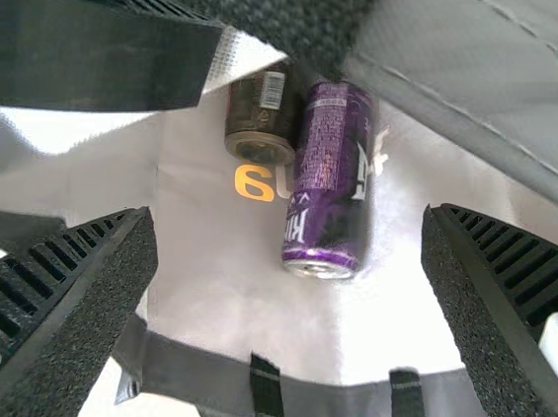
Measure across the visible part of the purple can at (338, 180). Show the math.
Real span: about 6.0 cm
Opposite edges: (293, 175), (370, 184)
Apparent span = sqrt((370 - 293)^2 + (184 - 175)^2) = 78 px
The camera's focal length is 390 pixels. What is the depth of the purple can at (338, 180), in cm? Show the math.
Distance from the camera = focal length * real span / apparent span = 390 * 6.0 / 78 = 30.0 cm
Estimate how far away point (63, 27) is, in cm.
7.0
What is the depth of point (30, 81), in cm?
7.1
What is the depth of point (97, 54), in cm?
7.5
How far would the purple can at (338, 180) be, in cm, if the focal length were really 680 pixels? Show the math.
Distance from the camera = focal length * real span / apparent span = 680 * 6.0 / 78 = 52.3 cm
